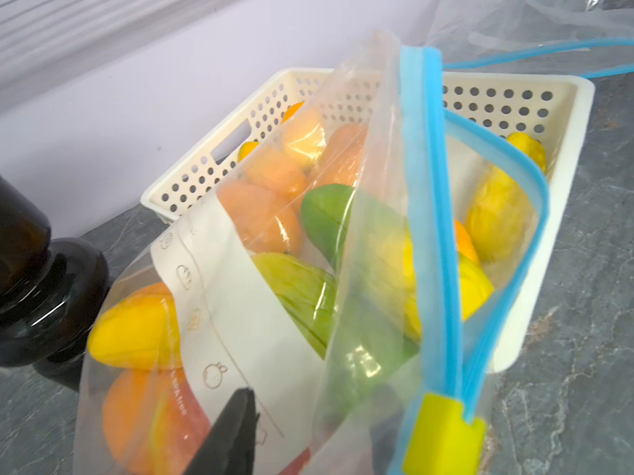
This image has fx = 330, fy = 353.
Is the basket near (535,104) left or right of the gripper, and by how much?
A: 21 centimeters right B: 21 centimeters left
Answer:
A
What's the approach distance from the fingertips to the basket?
A: 25 centimeters B: 36 centimeters
Answer:
A
